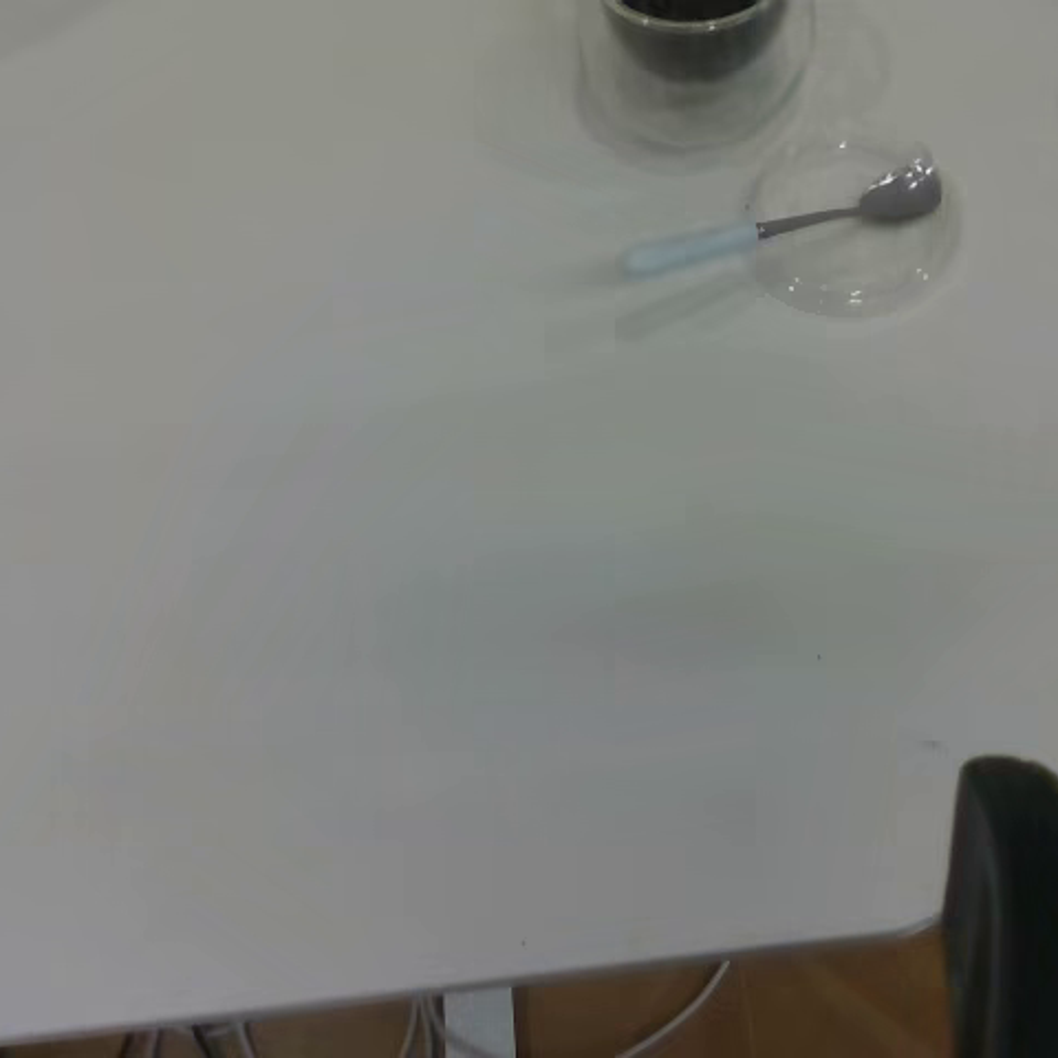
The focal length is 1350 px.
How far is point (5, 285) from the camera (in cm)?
58.5
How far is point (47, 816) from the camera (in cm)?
48.1
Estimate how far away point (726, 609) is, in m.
0.492
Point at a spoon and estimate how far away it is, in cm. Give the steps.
Pixel: (907, 192)
Opposite edges: (636, 277), (941, 180)
Apparent size = √((941 - 636)² + (277 - 180)²) = 320 px
Physical size ≈ 13.2 cm
Depth = focal length × physical size / apparent size = 1350 × 13.2 / 320 = 55.7 cm
